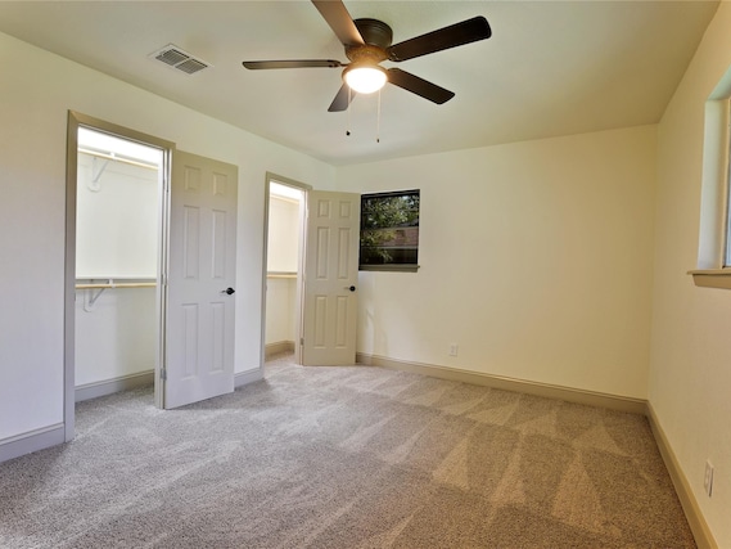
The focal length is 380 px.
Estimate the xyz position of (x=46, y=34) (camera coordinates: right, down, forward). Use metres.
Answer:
(-1.90, -1.43, 2.20)

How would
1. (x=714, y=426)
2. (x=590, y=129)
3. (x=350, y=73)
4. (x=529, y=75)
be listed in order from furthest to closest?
(x=590, y=129)
(x=529, y=75)
(x=350, y=73)
(x=714, y=426)

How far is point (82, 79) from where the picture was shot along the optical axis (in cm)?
256

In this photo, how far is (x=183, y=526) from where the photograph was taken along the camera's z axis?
1727 mm

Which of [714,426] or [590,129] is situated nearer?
[714,426]

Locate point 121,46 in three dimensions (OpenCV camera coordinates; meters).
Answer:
(-1.53, -1.43, 2.33)

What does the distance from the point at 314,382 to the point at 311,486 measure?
1889 mm

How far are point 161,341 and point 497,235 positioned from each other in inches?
133

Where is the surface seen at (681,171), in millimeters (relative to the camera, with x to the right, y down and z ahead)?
(2051, -667, 2485)

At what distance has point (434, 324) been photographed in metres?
4.36

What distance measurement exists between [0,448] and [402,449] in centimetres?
247

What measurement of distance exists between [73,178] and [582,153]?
418 cm

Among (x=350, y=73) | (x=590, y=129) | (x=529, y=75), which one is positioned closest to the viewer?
(x=350, y=73)

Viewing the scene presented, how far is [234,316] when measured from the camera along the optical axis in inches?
144

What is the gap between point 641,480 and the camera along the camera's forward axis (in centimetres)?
225

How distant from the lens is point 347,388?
12.4ft

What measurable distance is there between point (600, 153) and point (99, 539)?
4.44 meters

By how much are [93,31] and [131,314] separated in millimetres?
2471

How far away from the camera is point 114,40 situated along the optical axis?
89.0 inches

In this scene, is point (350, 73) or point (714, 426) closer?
point (714, 426)

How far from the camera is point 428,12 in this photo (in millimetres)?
1933

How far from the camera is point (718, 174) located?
1992 millimetres

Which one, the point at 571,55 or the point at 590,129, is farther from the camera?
the point at 590,129
